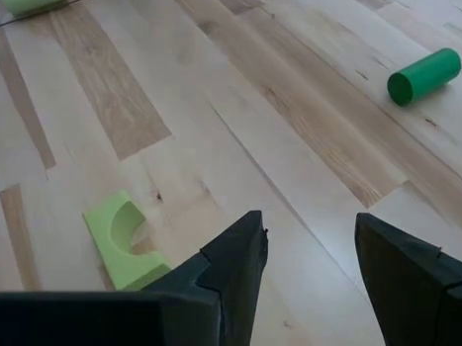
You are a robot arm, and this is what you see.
<question>Panning which way, right or left, would carry the green cylinder @ (415, 82) out of view before it ever reaches the centre?</question>
<answer>left</answer>
<question>If a person looks straight into the lens, is the green cylinder @ (415, 82) on their left side relative to the green arch block @ (115, 217)?</question>
<answer>yes</answer>
<question>Suppose the green arch block @ (115, 217) gets bumped rightward in the photo. Does that move it toward the centre?</question>
<answer>yes</answer>
